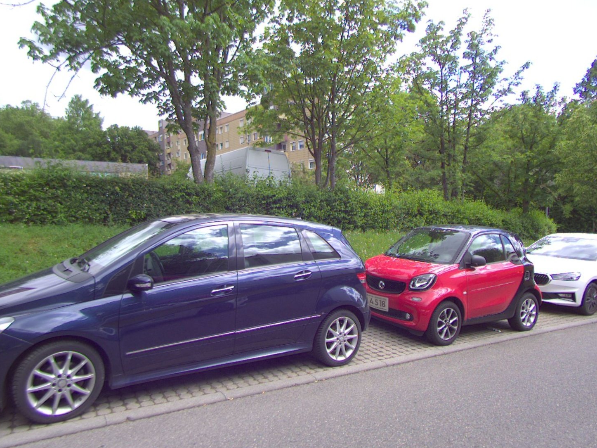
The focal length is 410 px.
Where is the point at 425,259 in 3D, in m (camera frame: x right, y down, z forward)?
(1.76, 0.47, 5.77)

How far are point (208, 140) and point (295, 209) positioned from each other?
11.0 feet

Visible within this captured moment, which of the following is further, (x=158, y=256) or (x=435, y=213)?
(x=435, y=213)

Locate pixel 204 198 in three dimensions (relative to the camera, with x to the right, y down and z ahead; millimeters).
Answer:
(-2439, -632, 10365)

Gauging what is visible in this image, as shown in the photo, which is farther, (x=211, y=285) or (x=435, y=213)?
(x=435, y=213)

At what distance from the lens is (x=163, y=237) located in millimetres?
3586

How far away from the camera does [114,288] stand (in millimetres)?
3222

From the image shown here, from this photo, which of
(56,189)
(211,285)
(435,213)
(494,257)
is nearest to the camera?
(211,285)

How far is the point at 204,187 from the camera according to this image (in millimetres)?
10348

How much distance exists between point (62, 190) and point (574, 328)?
976 centimetres

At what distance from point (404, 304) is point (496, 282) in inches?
60.7

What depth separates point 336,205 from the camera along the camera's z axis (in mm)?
13348

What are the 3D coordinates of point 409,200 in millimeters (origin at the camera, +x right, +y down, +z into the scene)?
(4260, -867, 15904)

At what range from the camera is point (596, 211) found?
99.6 ft

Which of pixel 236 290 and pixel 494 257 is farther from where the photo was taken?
pixel 494 257

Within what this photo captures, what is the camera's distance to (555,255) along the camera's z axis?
8.45m

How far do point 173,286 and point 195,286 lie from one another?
19 cm

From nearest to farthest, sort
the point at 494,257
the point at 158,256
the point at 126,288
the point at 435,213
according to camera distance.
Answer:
the point at 126,288, the point at 158,256, the point at 494,257, the point at 435,213

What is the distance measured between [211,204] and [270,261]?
22.1 feet

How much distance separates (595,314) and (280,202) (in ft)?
25.1

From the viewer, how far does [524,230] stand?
71.7 feet

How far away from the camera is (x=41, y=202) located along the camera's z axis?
319 inches

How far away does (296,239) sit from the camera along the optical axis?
430cm
